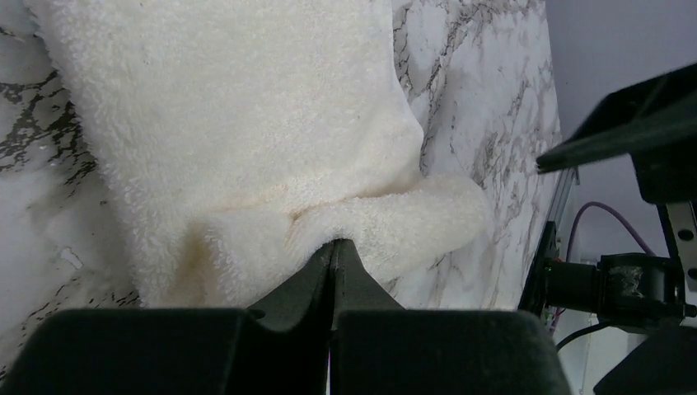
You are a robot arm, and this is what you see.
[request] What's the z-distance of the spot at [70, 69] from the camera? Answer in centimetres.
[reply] I'd estimate 8.8 centimetres.
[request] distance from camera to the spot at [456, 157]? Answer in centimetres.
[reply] Roughly 28.4 centimetres from the viewpoint.
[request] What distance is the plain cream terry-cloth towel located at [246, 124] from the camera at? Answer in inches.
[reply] Looks like 4.9 inches.
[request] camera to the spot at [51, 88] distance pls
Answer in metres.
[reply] 0.094 metres or so.
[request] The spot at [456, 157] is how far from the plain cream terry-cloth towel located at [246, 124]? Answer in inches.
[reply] Somewhere around 7.9 inches.
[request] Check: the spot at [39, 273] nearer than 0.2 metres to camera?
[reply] yes
